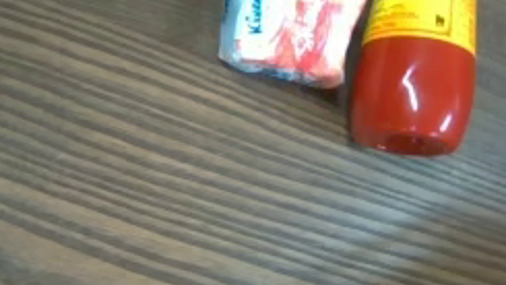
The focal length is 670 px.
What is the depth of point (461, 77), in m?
0.334
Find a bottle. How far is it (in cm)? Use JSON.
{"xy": [414, 81], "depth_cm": 33.4}
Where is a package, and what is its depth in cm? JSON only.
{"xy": [296, 5], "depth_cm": 33.5}
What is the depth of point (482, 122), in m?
0.409
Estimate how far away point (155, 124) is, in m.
0.343
